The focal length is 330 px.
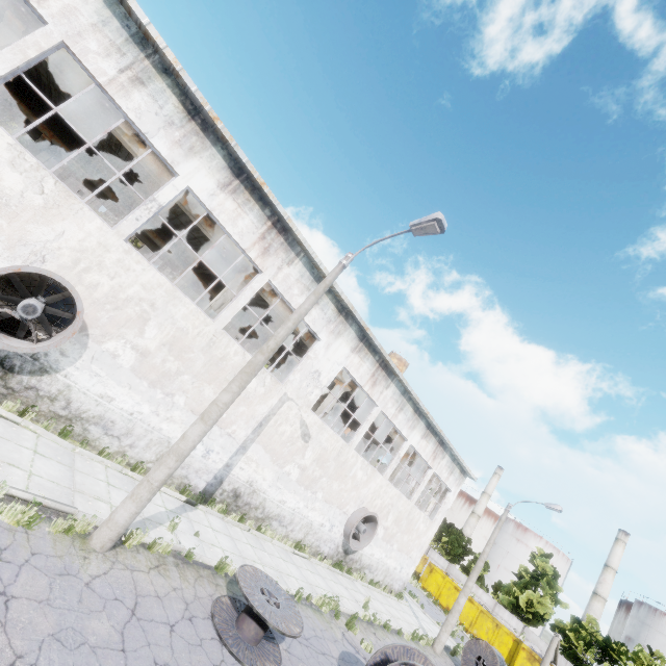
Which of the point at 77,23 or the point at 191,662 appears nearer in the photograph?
the point at 191,662

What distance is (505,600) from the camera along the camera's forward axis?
37.9 meters

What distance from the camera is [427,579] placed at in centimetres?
3484

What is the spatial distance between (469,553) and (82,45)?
182 ft

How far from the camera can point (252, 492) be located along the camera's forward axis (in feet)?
46.9

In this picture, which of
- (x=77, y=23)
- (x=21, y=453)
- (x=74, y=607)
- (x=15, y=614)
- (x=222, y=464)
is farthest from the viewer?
(x=222, y=464)

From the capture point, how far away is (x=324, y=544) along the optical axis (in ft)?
57.9

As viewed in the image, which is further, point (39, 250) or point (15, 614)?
point (39, 250)

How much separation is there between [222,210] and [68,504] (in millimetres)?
9183

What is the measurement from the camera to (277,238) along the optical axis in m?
12.8

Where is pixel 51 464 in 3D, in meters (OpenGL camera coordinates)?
(-6.96, -3.26, -8.23)

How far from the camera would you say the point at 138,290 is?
10.4 m

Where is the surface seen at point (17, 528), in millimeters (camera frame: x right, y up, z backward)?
(-5605, -3463, -5910)

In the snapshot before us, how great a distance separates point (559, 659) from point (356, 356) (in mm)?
38656

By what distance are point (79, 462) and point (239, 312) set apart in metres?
23.1

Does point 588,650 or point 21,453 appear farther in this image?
point 588,650

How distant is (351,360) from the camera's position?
16.3 meters

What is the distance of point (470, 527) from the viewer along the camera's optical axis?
222 feet

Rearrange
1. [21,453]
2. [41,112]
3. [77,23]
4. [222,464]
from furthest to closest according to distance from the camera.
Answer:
1. [41,112]
2. [222,464]
3. [77,23]
4. [21,453]

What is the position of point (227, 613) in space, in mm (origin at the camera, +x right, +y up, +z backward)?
(-2524, -6701, -7957)

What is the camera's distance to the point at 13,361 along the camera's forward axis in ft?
29.3

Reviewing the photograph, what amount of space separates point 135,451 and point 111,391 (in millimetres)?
2271

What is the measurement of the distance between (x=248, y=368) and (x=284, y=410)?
679 centimetres
